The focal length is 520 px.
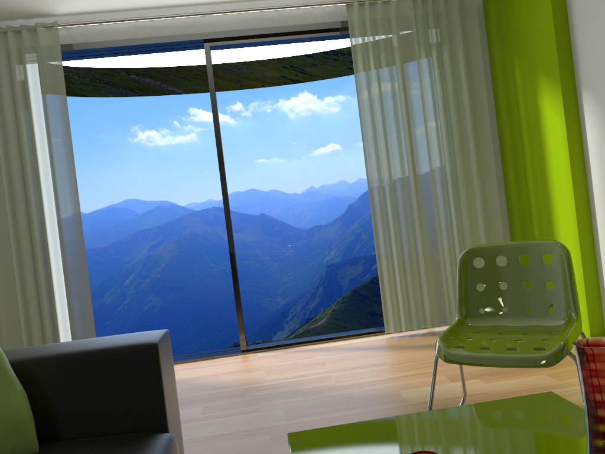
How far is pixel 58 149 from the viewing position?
377cm

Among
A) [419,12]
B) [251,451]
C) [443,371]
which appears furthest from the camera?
[419,12]

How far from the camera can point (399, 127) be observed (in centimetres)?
404

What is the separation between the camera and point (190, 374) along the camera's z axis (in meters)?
3.62

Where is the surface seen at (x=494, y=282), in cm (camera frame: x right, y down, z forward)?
(82, 24, 224)

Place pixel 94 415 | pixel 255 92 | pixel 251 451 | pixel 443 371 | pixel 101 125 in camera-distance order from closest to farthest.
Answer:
pixel 94 415
pixel 251 451
pixel 443 371
pixel 101 125
pixel 255 92

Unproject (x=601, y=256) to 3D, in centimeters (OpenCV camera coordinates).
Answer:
(189, 18, 331)

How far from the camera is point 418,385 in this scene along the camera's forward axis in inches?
111

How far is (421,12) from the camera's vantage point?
402 cm

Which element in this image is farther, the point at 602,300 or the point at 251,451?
the point at 602,300

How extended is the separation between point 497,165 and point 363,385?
2.25 meters

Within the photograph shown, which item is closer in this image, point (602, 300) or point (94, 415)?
point (94, 415)

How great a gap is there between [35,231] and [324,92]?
7360mm

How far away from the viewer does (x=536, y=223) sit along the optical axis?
12.5 ft

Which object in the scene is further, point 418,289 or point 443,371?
point 418,289

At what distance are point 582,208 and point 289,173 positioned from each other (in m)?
7.27

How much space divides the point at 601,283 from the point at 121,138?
8486 mm

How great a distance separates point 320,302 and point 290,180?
2.47m

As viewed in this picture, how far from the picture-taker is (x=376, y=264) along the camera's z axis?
10.1 metres

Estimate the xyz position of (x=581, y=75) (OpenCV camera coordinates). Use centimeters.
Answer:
(175, -95, 328)

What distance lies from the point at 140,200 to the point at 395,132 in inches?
270

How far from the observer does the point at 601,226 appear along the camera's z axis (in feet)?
10.7

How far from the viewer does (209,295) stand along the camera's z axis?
33.0ft
